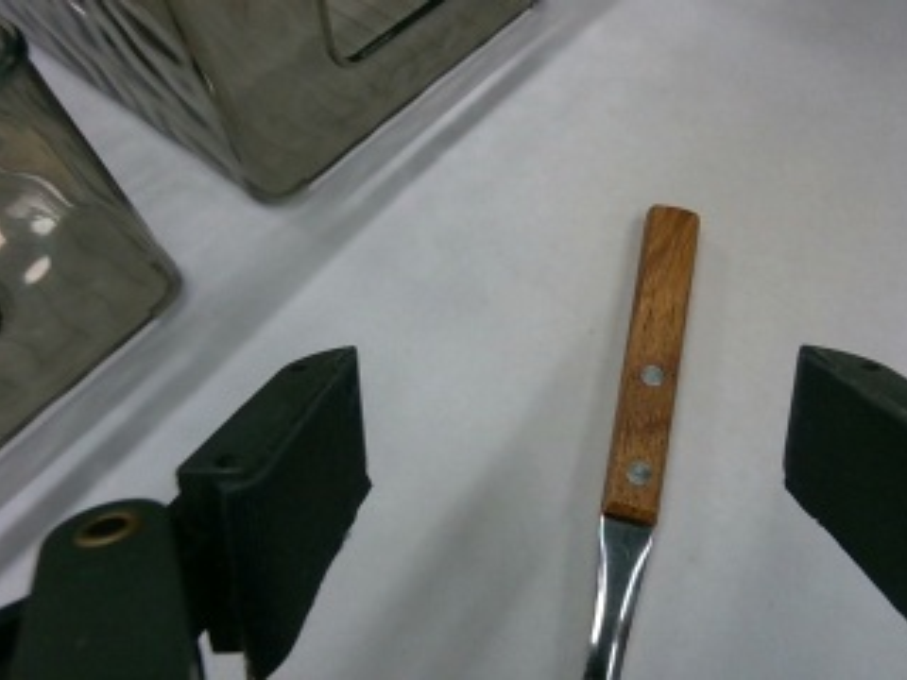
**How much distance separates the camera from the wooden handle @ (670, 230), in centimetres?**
about 18.4 centimetres

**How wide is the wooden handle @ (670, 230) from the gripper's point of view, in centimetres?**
about 1.3 centimetres

